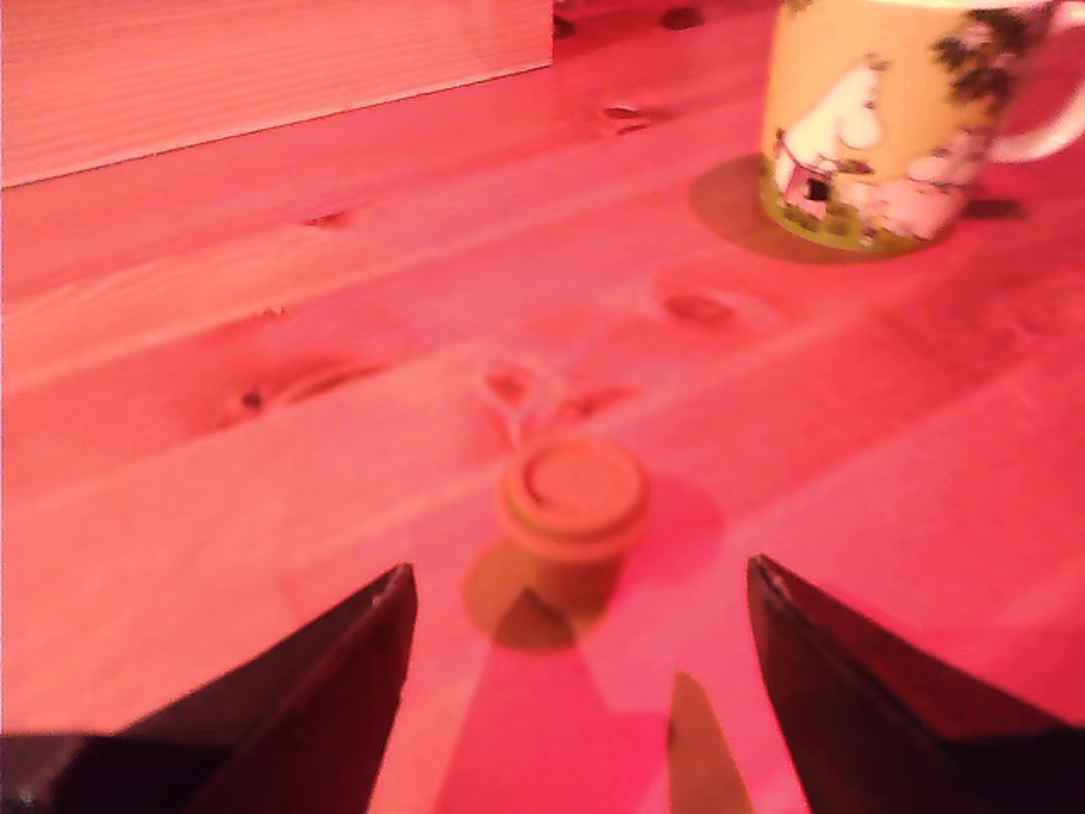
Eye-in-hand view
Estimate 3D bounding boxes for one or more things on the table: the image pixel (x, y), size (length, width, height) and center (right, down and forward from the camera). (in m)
- small orange cup: [572, 509]; [0.027, 0.026, 0.032]; [0.006, 0.027, 0.155] m

